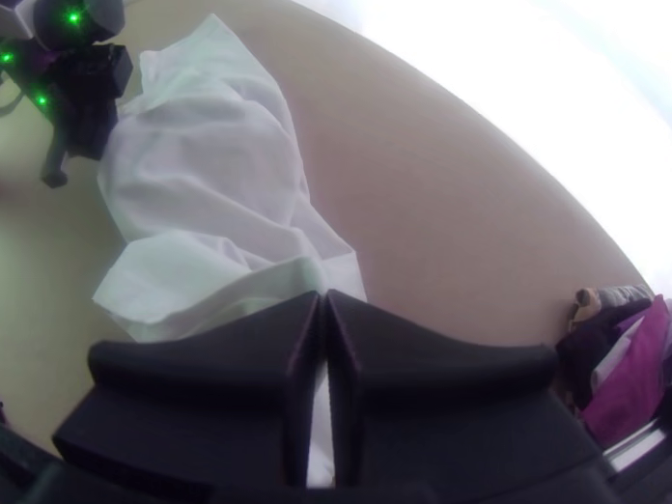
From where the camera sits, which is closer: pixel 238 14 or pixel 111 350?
pixel 111 350

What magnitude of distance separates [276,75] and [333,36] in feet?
0.47

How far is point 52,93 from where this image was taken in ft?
0.59

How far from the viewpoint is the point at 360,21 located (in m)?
0.67

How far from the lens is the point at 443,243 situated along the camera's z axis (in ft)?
1.07

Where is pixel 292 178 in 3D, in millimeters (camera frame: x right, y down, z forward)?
(-37, -62, 274)

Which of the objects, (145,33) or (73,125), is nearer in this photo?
(73,125)

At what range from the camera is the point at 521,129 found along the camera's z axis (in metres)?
0.58

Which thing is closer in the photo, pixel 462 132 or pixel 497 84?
pixel 462 132

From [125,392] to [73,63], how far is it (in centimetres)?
29.3

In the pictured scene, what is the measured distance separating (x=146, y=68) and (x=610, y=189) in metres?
0.84

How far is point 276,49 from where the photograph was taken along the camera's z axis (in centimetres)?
42.0

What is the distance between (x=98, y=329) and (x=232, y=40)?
43.2cm

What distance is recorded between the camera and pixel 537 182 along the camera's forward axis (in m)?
0.38

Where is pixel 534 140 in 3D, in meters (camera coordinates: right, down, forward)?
(0.413, -0.216, 0.568)

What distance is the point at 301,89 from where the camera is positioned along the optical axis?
0.39 m

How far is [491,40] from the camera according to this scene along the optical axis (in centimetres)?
49.4

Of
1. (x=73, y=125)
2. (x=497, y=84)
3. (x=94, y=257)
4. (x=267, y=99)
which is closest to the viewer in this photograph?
(x=73, y=125)

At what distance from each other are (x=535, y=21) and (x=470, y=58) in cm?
17.2

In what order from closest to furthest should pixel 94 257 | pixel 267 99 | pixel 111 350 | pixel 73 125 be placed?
1. pixel 111 350
2. pixel 73 125
3. pixel 94 257
4. pixel 267 99

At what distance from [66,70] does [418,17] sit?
0.67m

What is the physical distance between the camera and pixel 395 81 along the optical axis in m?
0.42

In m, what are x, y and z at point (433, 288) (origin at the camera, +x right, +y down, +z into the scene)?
(0.092, 0.036, 0.308)
